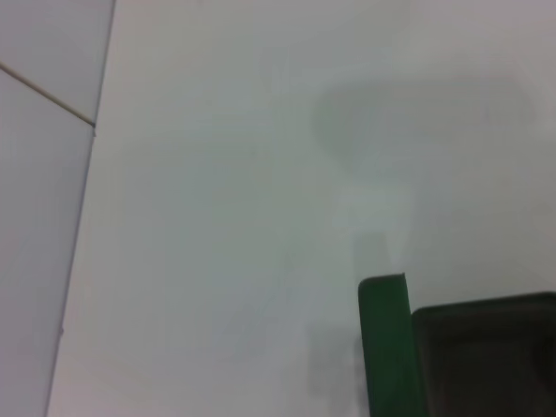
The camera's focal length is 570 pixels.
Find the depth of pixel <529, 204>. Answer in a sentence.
Its depth is about 25.1 cm.
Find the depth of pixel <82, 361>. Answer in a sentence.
Its depth is about 33.1 cm.
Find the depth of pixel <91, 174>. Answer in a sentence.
Its depth is about 37.6 cm.
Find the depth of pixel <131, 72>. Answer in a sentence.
Its depth is about 39.3 cm.
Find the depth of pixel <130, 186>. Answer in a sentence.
Its depth is about 35.9 cm.
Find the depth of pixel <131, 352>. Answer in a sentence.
Its depth is about 31.8 cm.
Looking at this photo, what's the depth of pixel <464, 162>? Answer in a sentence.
The depth is 27.0 cm.
